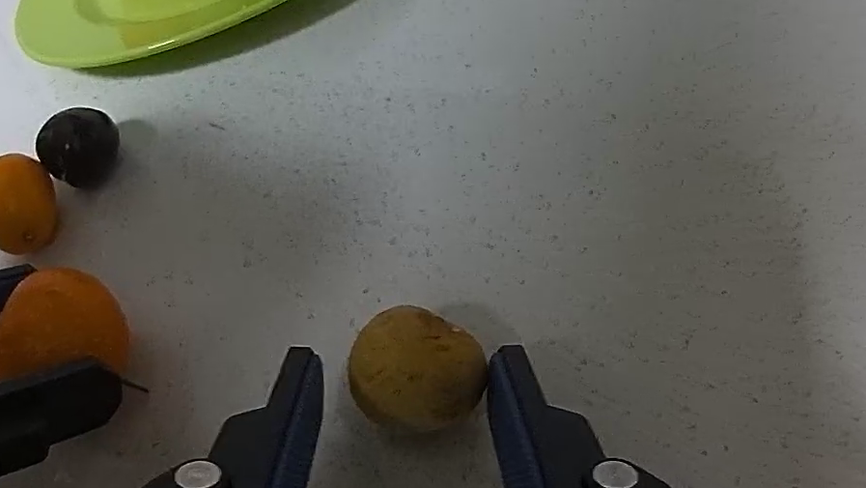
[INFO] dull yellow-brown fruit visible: Yes
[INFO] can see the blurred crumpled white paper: No
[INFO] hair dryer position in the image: Hair dryer not visible
